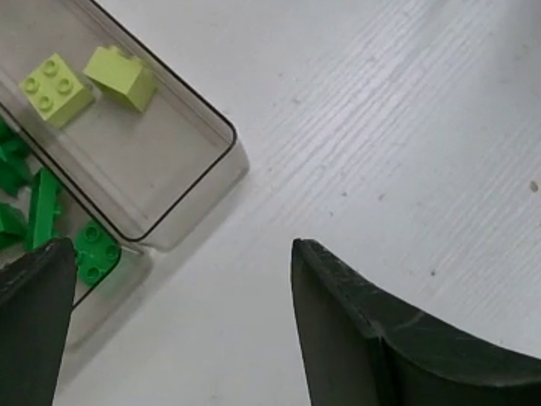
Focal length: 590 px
**If the small green lego at 57,95 switched sides relative to the gripper, would it end up on the camera's left?**
no

**Relative to the small green lego at 57,95, is a rightward gripper move in the camera view a move toward or away from it?**
away from

